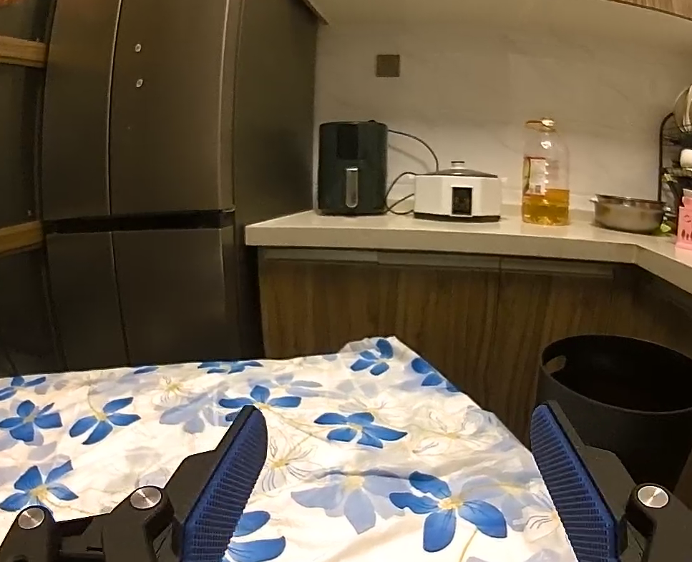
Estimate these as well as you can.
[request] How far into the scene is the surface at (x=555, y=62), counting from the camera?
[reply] About 131 cm from the camera.
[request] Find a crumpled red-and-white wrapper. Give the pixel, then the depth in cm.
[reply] The camera can't see the crumpled red-and-white wrapper from here.
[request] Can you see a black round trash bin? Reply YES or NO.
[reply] YES
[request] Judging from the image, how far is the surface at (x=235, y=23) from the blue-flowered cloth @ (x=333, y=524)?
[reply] It comes to 105 cm.
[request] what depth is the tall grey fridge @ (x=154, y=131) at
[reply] 97 cm.
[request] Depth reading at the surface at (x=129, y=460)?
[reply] 38 cm from the camera.
